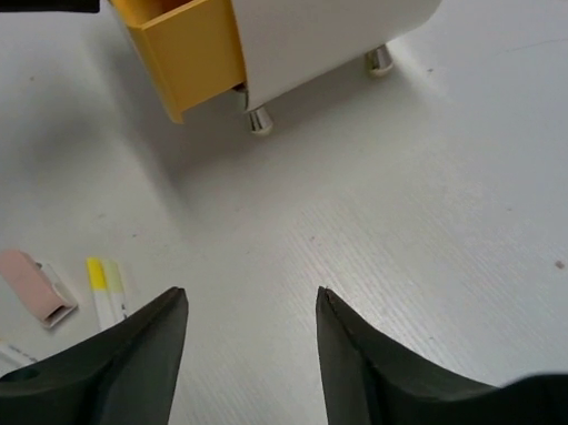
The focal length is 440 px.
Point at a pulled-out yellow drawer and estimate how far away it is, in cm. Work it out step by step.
Position in the image: (178, 19)
Edge pixels: (139, 51), (230, 4)
Span in the image = √((230 - 139)² + (51 - 4)²) = 102 px
Real span ≈ 5.6 cm
Depth = focal length · real span / span in the image = 440 · 5.6 / 102 = 24.2 cm
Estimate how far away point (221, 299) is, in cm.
34.6
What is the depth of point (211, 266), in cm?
35.7
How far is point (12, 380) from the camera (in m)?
0.074
